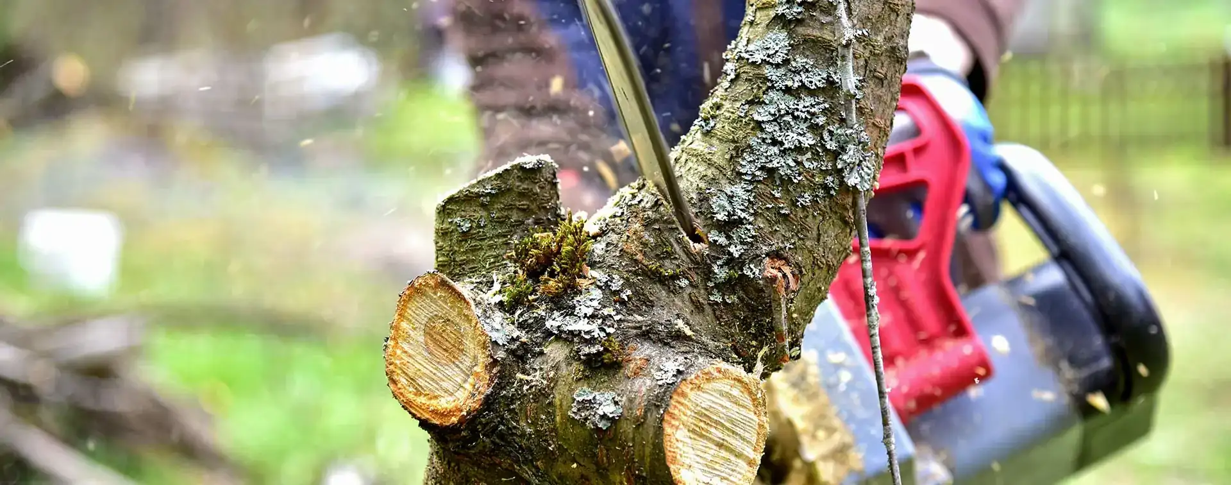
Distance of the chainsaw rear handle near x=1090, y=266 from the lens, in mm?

826 millimeters

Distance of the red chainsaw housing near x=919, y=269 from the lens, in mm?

777 millimeters

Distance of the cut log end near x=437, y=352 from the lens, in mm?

516 millimeters

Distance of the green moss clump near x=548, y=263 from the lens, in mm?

533 millimeters

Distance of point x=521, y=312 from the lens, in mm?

526 millimeters

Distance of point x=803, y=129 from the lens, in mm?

539 millimeters

